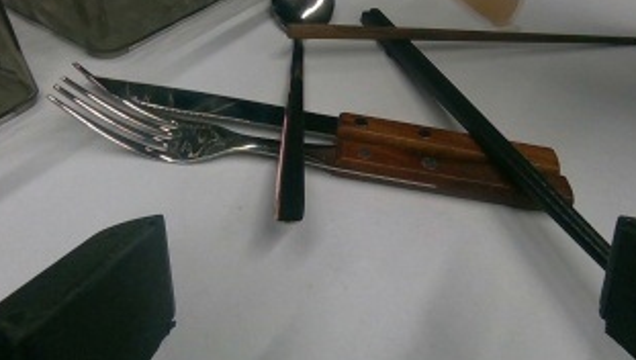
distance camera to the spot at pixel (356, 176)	7.1 in.
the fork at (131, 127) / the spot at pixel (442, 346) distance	5.5 in.
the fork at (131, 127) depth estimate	7.1 in.
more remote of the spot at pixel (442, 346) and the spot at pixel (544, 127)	The spot at pixel (544, 127).
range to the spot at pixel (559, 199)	6.3 in.
